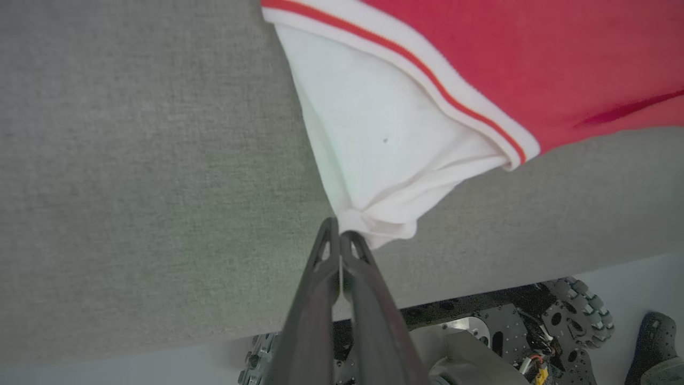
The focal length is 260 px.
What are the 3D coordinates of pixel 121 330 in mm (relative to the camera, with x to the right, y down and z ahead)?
(-116, 80, 133)

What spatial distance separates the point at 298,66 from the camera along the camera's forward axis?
0.111 metres

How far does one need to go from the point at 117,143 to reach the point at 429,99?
14.3cm

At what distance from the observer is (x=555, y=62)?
0.132 metres

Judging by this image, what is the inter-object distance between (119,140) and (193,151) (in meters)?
0.031

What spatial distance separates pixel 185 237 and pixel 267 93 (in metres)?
0.082

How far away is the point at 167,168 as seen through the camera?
118 millimetres

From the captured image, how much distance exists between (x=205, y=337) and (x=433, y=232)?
145 millimetres

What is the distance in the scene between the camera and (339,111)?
4.55 inches

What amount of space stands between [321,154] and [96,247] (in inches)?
4.62

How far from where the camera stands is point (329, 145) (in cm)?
11.8

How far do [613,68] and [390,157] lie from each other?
0.476 ft

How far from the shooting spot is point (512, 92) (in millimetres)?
130

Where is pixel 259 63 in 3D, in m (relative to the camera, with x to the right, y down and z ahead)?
(-0.035, -0.054, 0.116)

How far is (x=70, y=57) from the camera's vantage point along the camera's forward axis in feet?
0.333

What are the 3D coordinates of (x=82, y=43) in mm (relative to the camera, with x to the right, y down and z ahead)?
(-106, -58, 101)

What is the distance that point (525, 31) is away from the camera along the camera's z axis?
0.391 feet

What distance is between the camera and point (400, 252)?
0.156m

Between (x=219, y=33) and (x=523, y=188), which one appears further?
(x=523, y=188)

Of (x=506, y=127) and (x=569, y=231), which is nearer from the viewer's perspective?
(x=506, y=127)
